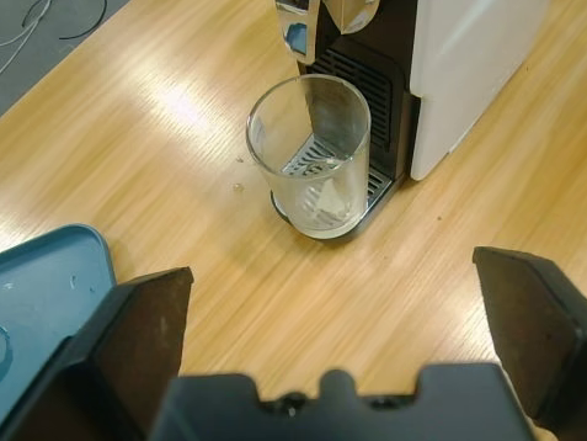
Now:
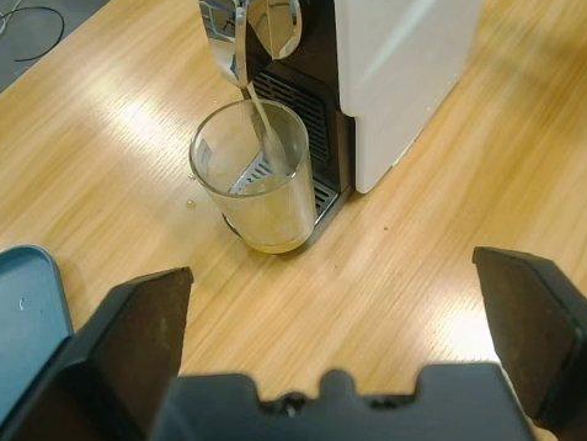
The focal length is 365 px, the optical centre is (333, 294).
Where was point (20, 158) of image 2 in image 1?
[70, 136]
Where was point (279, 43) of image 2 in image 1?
[349, 17]
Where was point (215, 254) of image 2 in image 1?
[263, 239]
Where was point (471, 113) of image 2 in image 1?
[538, 96]
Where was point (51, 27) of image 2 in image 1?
[93, 5]
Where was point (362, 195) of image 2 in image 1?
[416, 182]
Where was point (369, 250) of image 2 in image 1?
[421, 241]
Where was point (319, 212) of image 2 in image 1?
[371, 199]
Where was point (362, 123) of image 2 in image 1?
[428, 105]
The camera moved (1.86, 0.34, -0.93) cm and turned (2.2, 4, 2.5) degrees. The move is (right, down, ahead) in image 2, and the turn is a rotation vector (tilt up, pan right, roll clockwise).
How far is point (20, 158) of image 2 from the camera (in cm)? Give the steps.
Same point in image 1: (70, 136)
Lens distortion: small
Without the rotation = (70, 136) rotated by (-2.2, -4, -2.5) degrees = (27, 157)
Parallax in x = 27 - 20 = 7 px, too small to triangulate
Depth by eye ≈ 36.5 cm
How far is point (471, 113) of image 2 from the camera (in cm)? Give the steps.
Same point in image 1: (538, 96)
Lens distortion: small
Without the rotation = (538, 96) rotated by (-2.2, -4, -2.5) degrees = (494, 112)
Parallax in x = 494 - 471 = 23 px
Pixels from centre = 494 - 333 = 161 px
Depth = (focal length * move right - pixels from centre * move ahead) / parallax = (365 * 1.86 - 161 * (-0.93)) / 23 = (678.9 - (-149.73)) / 23 = 828.63 / 23 = 36.0 cm
